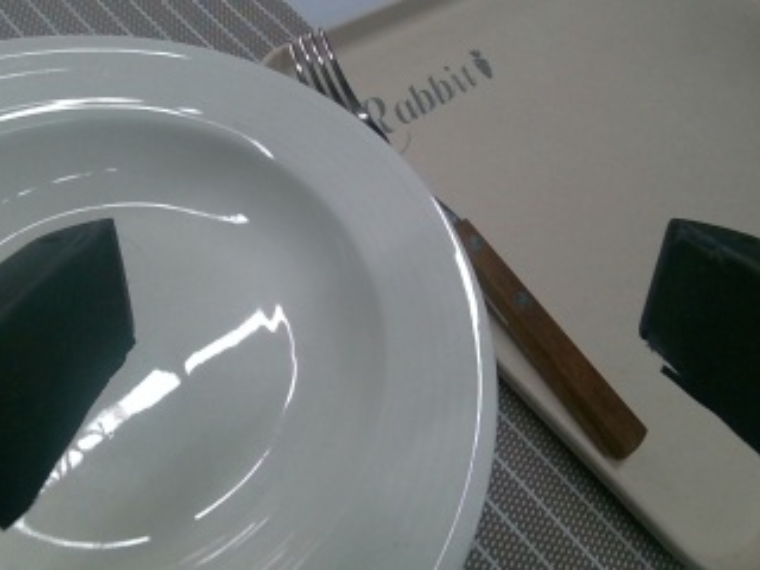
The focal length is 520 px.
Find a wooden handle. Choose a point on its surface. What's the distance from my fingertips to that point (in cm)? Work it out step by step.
Where the fingertips would meet: at (376, 262), depth ~ 10.8 cm
Wooden handle: at (613, 428), depth ~ 17.0 cm
Ahead = object depth - fingertip depth = 17.0 - 10.8 = 6.2 cm
Right of the fingertips ~ 8.1 cm
Down from the fingertips ~ 5.2 cm
Straight-line distance = sqrt(ahead**2 + right**2 + down**2) = sqrt(6.2**2 + 8.1**2 + 5.2**2) = 11.4 cm
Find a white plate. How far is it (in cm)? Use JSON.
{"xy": [281, 447], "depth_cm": 15.0}
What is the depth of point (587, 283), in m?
0.208
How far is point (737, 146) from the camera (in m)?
0.273
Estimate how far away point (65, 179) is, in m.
0.169
